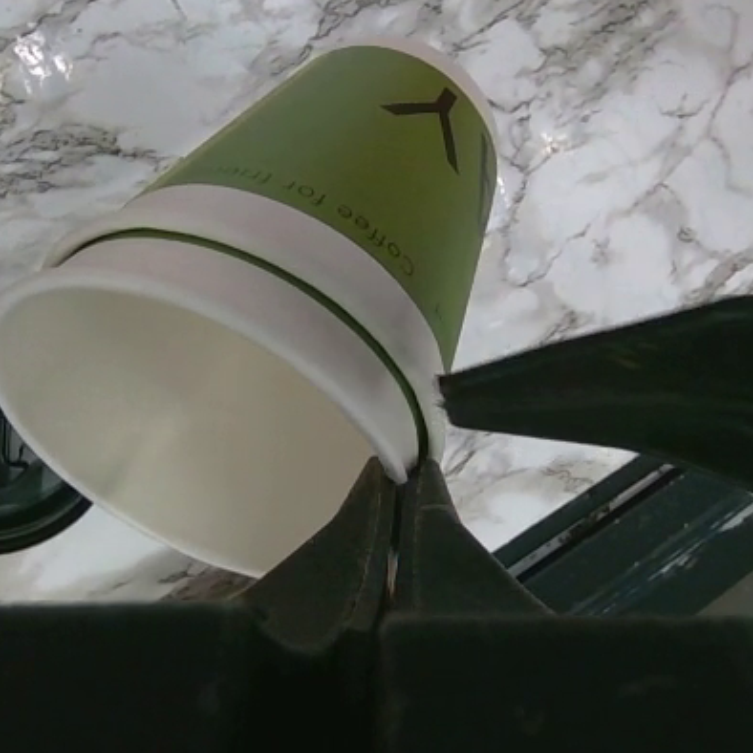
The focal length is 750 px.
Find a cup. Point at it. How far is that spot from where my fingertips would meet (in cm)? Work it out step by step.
Where the fingertips would meet: at (404, 474), depth ≈ 14.9 cm
Cup: at (348, 241), depth ≈ 13.4 cm
Ahead = object depth - fingertip depth = 13.4 - 14.9 = -1.5 cm
Right of the fingertips ≈ -0.9 cm
Down from the fingertips ≈ -4.3 cm
Total distance = sqrt(ahead^2 + right^2 + down^2) = sqrt((-1.5)^2 + (-0.9)^2 + (-4.3)^2) = 4.6 cm
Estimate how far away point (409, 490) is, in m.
0.123
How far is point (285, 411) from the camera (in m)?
0.181
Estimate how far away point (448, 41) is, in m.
0.348
